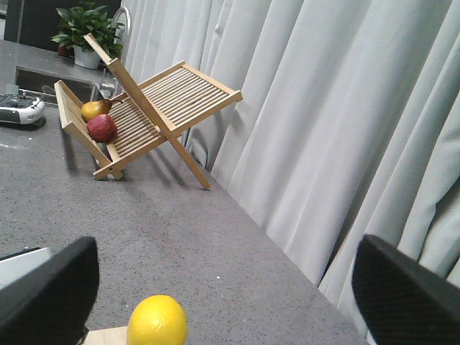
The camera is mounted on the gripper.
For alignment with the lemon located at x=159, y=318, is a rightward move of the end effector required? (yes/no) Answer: no
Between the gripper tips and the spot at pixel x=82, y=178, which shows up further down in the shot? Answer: The gripper tips are further down in the shot.
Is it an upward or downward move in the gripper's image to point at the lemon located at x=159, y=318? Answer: In the gripper's camera frame, the direction toward the lemon located at x=159, y=318 is down.
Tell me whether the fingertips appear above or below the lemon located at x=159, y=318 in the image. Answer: The fingertips appear above the lemon located at x=159, y=318 in the image.
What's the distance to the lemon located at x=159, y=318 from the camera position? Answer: The lemon located at x=159, y=318 sits 36.7 centimeters from the camera.
